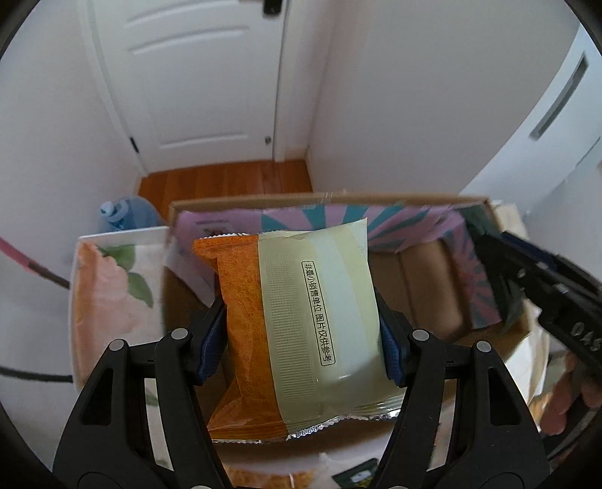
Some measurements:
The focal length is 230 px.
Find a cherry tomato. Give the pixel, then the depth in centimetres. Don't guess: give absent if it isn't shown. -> absent
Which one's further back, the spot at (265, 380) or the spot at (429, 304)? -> The spot at (429, 304), by depth.
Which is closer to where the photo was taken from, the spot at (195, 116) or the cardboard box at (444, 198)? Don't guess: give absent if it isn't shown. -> The cardboard box at (444, 198), by the look of it.
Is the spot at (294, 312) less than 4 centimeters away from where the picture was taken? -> no
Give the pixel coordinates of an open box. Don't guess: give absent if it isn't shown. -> (376, 198)
